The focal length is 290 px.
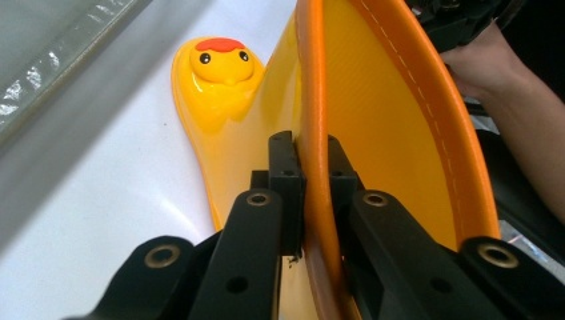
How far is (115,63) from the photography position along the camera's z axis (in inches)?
9.28

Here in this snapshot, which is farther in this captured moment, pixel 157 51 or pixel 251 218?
pixel 157 51

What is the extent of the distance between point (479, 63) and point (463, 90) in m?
0.047

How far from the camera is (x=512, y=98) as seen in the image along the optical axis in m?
0.291

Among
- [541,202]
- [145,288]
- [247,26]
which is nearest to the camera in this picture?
[145,288]

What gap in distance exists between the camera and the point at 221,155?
0.214m

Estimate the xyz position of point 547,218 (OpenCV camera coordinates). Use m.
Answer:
(0.342, 0.075, 0.371)

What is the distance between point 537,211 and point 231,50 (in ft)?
1.393

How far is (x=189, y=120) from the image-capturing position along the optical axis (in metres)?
0.227

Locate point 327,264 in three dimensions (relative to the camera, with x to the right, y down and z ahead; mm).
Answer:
(12, 29, 79)

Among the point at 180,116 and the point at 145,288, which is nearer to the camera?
the point at 145,288

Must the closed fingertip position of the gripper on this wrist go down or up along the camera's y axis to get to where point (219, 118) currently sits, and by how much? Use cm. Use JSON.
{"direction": "up", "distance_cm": 2.7}

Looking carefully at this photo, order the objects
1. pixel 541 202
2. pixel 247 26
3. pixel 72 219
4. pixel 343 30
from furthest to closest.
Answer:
pixel 541 202 > pixel 247 26 > pixel 72 219 > pixel 343 30

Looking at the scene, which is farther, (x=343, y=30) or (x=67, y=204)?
(x=67, y=204)

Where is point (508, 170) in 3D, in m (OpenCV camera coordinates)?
(0.293, 0.013, 0.372)

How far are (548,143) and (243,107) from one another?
333mm

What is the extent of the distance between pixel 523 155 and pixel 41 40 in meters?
0.489

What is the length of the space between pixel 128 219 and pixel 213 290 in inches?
7.75

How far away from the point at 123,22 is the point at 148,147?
11.0cm

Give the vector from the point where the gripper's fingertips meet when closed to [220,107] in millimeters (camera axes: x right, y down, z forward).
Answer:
(-50, -34, 105)

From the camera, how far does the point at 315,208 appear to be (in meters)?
0.082

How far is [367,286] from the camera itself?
0.071 metres

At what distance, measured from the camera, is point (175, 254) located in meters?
0.061

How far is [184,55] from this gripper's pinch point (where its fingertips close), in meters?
0.166

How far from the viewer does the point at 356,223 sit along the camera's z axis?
0.240 feet

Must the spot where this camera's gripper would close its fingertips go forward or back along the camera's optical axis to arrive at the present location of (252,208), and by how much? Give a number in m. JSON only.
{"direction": "back", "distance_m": 0.034}

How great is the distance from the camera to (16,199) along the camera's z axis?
0.195 metres
